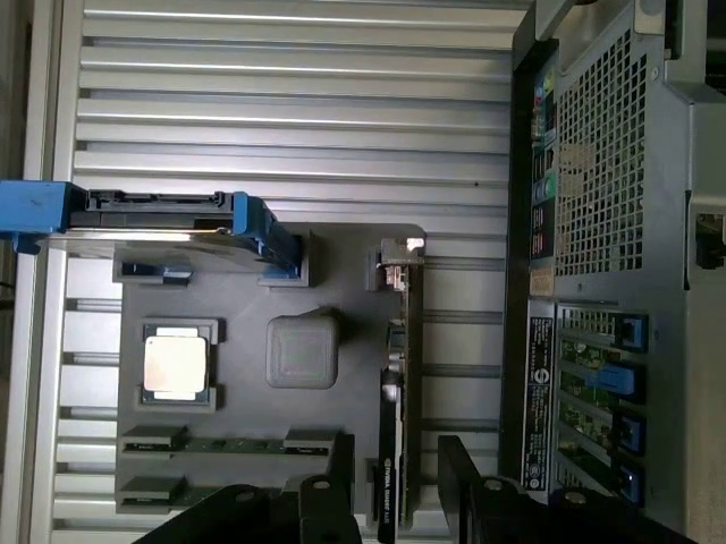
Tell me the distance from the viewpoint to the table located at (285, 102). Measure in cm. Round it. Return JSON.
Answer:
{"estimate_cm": 33}
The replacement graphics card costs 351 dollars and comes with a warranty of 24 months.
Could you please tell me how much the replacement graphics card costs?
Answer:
The replacement graphics card costs 351 dollars.
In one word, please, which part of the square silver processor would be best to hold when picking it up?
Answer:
Edges
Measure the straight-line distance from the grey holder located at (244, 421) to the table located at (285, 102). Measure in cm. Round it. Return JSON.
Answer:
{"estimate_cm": 24}
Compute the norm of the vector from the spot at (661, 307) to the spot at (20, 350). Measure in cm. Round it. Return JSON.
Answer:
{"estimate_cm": 40}
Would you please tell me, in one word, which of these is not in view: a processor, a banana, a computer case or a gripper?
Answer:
Banana
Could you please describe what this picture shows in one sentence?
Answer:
A robot gripper is above a ribbed metal surface that holds a grey tray of computer parts, with an open-backed computer case on the right.
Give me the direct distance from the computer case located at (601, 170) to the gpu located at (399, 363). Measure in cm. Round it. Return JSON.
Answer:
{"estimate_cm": 14}
